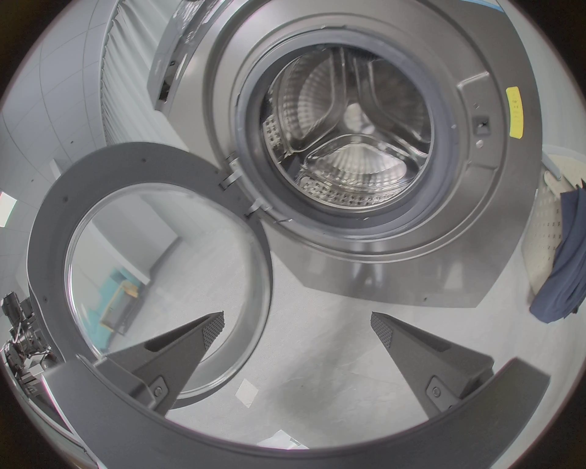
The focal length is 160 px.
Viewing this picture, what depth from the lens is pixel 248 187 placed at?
0.291m

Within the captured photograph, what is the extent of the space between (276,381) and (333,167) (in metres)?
0.723

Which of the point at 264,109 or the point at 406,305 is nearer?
the point at 264,109

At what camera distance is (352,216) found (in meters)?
0.305

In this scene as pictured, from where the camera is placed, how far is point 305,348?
45.9cm

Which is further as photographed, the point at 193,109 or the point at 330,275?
the point at 330,275

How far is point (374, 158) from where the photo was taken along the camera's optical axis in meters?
0.406

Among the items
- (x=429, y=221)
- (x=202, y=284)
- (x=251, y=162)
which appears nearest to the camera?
(x=429, y=221)

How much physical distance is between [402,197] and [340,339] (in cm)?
43.7

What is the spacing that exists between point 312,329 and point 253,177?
0.508 m

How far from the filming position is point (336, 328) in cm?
46.3

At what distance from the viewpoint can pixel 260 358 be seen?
497 millimetres

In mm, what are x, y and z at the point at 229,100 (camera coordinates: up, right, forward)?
(181, -86, 166)

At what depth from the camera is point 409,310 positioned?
37.6cm

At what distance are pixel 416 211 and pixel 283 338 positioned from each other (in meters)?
0.578

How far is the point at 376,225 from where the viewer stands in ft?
0.803

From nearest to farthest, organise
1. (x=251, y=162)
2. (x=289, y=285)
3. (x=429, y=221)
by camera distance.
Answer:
(x=429, y=221), (x=251, y=162), (x=289, y=285)

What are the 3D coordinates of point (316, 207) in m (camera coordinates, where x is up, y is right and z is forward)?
(0.060, 0.051, 0.347)

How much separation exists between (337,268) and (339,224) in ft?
0.451

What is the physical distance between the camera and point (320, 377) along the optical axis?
0.366 meters

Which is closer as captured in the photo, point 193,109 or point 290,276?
point 193,109

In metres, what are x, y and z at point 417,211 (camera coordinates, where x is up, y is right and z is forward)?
(0.030, 0.162, 0.175)

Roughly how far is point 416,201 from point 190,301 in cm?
138.5
